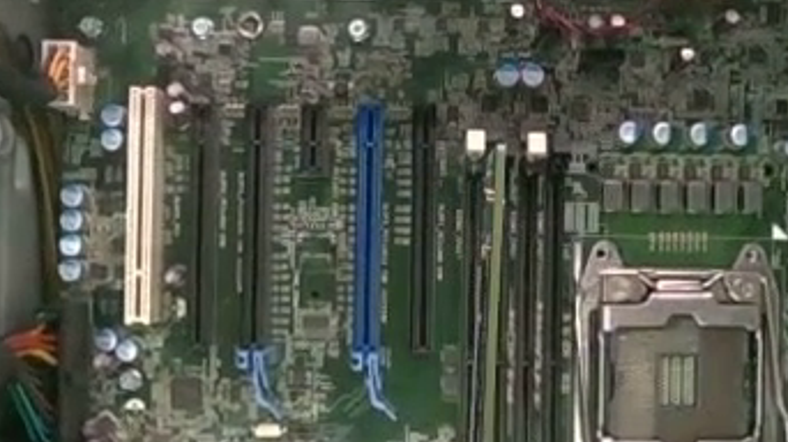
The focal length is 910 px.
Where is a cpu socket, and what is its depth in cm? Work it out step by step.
Location: (678, 383)
Endpoints: (577, 380), (782, 380)
Size in the image = 782 − 577 = 205 px
True size ≈ 7.6 cm
Distance = focal length × true size / size in the image = 910 × 7.6 / 205 = 33.7 cm
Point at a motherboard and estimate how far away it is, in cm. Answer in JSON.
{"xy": [438, 261], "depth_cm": 33.8}
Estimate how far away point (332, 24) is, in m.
0.34
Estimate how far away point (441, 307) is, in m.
0.34
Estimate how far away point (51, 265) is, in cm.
33.6
